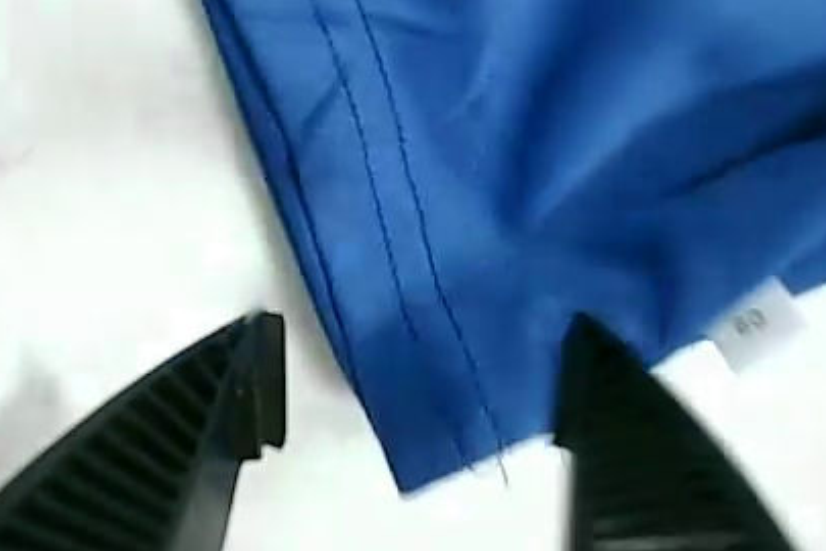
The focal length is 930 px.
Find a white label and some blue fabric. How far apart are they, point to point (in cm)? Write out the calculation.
White label: pixel (765, 317), depth ≈ 17.0 cm
Blue fabric: pixel (598, 11), depth ≈ 15.0 cm
Offset across the image ≈ 6.3 cm
Depth offset = 17.0 − 15.0 = 2.0 cm
Straight-line distance = √(offset across the image² + depth offset²) = √(6.3² + 2.0²) = 6.6 cm
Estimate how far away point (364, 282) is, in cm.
16.2
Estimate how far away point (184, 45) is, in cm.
15.4
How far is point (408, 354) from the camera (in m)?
0.167
